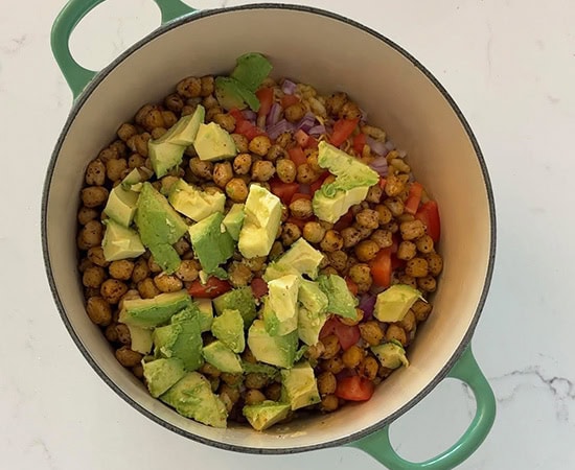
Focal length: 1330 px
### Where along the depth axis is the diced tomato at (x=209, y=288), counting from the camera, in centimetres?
78.5 cm

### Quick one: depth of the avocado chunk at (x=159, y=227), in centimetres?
77.6 cm

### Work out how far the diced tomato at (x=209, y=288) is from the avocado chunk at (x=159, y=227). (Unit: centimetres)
4.7 cm

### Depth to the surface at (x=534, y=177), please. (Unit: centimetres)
86.6 cm

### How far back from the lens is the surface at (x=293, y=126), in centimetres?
83.2 cm

